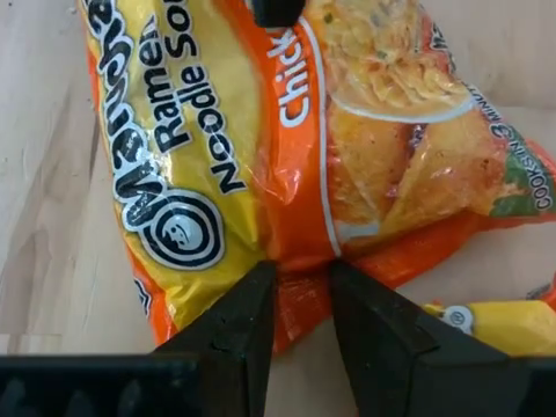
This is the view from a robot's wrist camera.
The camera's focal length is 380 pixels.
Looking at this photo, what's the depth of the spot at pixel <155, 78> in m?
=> 0.088 metres
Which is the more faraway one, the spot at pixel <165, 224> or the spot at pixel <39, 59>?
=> the spot at pixel <39, 59>
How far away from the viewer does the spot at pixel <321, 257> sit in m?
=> 0.089 metres
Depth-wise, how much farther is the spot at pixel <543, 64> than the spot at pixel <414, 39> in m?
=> 0.030 metres
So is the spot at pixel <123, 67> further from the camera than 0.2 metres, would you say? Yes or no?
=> no
